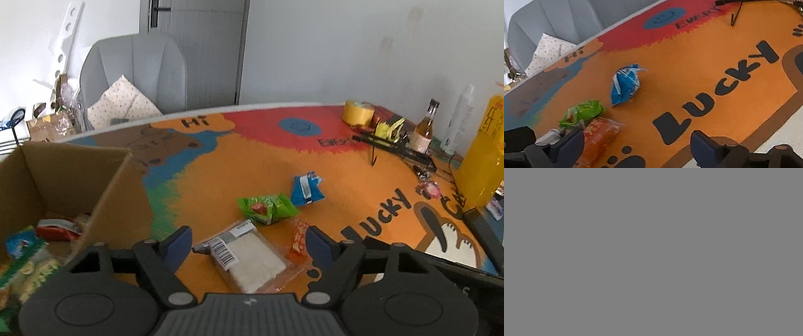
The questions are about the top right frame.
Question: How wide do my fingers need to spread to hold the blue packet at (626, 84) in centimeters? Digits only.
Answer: 3.1

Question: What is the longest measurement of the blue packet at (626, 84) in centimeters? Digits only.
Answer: 5.2

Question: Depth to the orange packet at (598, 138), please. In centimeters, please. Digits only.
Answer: 21.2

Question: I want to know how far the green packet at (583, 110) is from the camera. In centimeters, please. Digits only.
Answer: 25.2

